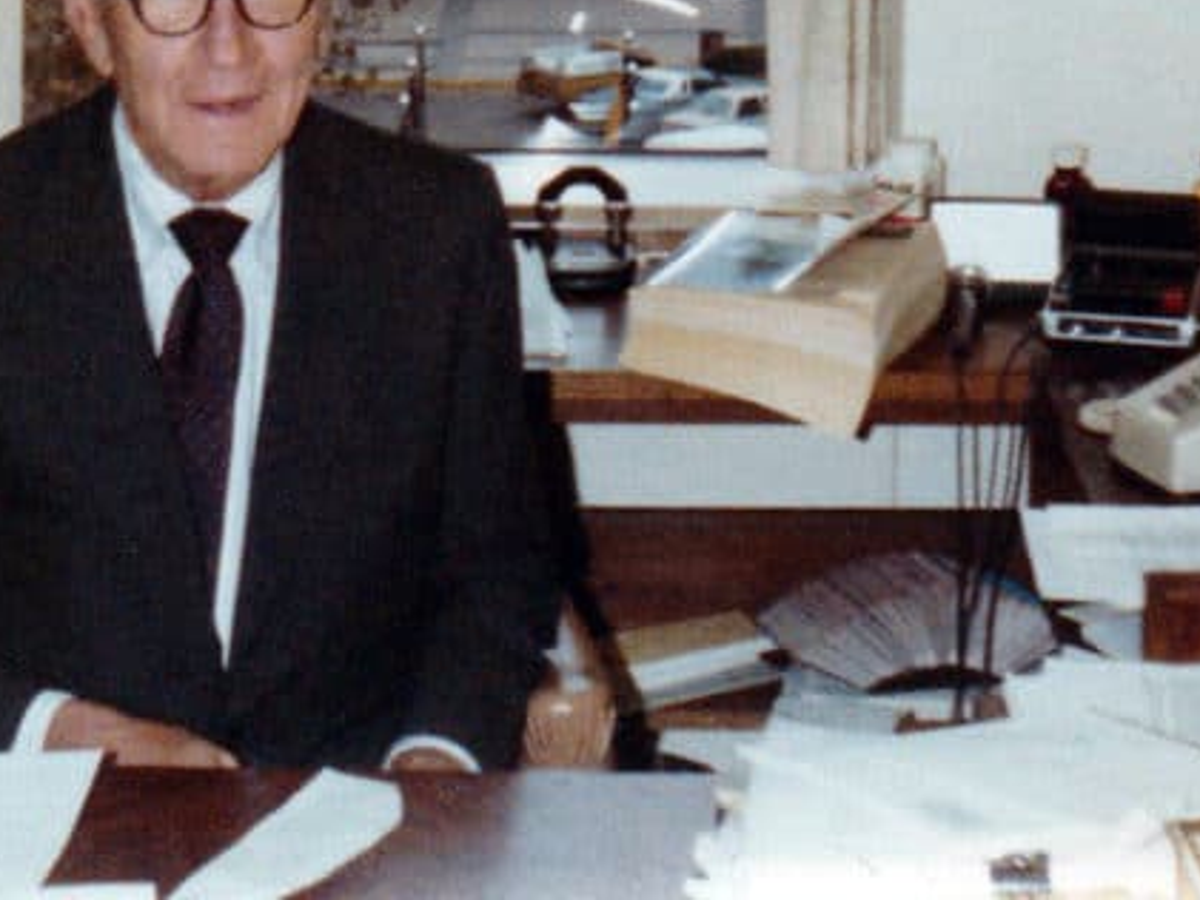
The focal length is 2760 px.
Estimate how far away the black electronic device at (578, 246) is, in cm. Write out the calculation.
Endpoints: (585, 165), (585, 303)
Actual span ≈ 16.6 cm
Span in pixels = 303 - 165 = 138 px
Distance from the camera = focal length * actual span / span in pixels = 2760 * 16.6 / 138 = 332.0 cm
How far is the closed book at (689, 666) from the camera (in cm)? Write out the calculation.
Endpoints: (629, 675), (773, 642)
Actual span ≈ 16.8 cm
Span in pixels = sqrt((773 - 629)^2 + (675 - 642)^2) = 148 px
Distance from the camera = focal length * actual span / span in pixels = 2760 * 16.8 / 148 = 313.3 cm
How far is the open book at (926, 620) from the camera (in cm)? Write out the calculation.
Endpoints: (762, 631), (1044, 605)
Actual span ≈ 30.7 cm
Span in pixels = sqrt((1044 - 762)^2 + (631 - 605)^2) = 283 px
Distance from the camera = focal length * actual span / span in pixels = 2760 * 30.7 / 283 = 299.4 cm
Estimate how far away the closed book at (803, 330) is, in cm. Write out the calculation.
Endpoints: (618, 360), (950, 288)
Actual span ≈ 35.5 cm
Span in pixels = sqrt((950 - 618)^2 + (360 - 288)^2) = 340 px
Distance from the camera = focal length * actual span / span in pixels = 2760 * 35.5 / 340 = 288.2 cm
